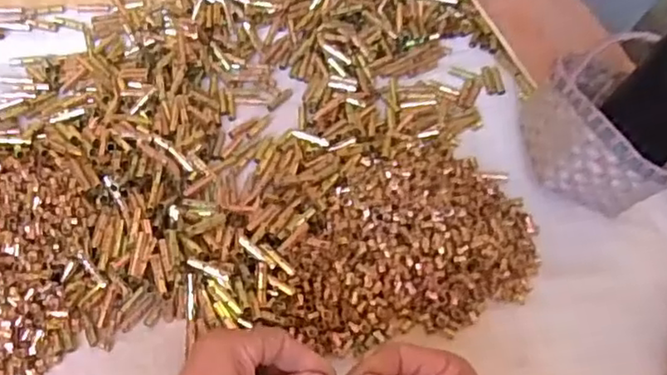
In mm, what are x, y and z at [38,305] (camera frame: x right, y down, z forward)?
(-247, 99, 475)

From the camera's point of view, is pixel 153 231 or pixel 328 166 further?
pixel 328 166

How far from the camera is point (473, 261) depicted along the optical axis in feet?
1.959

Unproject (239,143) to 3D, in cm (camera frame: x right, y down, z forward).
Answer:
(-10.6, -4.8, 66.9)

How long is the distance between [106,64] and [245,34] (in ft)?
0.592

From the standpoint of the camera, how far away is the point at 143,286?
1.715 ft

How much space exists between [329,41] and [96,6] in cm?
29.8

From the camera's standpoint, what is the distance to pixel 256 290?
0.532 m

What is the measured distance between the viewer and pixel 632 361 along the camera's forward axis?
1.908 ft

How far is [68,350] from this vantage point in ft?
1.567

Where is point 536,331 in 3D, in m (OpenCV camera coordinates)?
(0.171, 0.127, 0.587)

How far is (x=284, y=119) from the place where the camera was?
0.699m

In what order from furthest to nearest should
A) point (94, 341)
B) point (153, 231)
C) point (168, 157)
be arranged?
point (168, 157) → point (153, 231) → point (94, 341)

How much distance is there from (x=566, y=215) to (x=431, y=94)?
0.656 feet

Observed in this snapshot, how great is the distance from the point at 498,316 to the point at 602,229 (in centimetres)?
15.3

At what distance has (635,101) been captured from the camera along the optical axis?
2.976 feet

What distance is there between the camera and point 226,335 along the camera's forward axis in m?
0.360

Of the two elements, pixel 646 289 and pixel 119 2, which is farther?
pixel 119 2

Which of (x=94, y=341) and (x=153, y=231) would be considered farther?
(x=153, y=231)

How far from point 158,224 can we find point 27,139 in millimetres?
175

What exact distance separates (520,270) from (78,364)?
1.342 ft

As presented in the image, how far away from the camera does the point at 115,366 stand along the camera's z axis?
0.482 meters

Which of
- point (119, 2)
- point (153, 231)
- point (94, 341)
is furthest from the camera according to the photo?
point (119, 2)
